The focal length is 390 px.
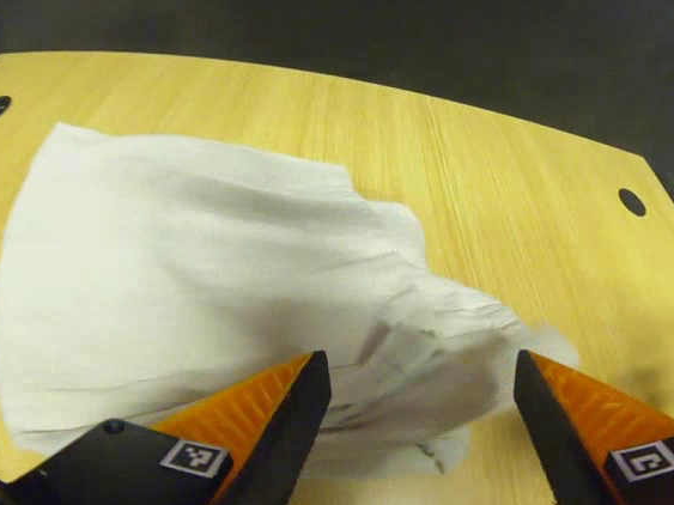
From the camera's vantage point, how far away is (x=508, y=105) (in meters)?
0.43

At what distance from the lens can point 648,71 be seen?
323 mm

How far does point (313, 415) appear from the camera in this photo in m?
0.14

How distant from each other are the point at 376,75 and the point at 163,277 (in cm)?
34.6

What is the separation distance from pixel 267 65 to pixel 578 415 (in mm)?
466

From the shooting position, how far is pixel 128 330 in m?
0.21

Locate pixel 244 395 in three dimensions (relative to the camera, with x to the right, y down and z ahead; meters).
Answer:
(-0.033, 0.054, 0.118)

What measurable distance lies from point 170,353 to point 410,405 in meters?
0.14

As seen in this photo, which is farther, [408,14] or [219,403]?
[408,14]

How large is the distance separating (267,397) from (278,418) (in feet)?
0.04

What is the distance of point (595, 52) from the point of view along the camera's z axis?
0.32m

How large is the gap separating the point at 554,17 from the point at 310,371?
1.444ft

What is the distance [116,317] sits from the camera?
0.21 meters

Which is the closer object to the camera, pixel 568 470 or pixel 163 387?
pixel 568 470

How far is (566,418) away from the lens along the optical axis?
0.09 meters

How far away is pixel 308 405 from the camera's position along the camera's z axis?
133mm

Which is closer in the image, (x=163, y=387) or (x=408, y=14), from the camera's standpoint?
(x=163, y=387)

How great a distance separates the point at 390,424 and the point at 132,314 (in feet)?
0.55

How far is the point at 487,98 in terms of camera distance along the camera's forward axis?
0.42m

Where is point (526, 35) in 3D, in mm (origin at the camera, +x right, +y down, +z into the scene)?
(199, -274, 321)

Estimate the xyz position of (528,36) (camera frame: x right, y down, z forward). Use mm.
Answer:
(203, -274, 322)

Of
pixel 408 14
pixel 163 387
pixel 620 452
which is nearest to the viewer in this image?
pixel 620 452

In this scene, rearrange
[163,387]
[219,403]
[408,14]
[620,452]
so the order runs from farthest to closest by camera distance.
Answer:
1. [408,14]
2. [163,387]
3. [219,403]
4. [620,452]
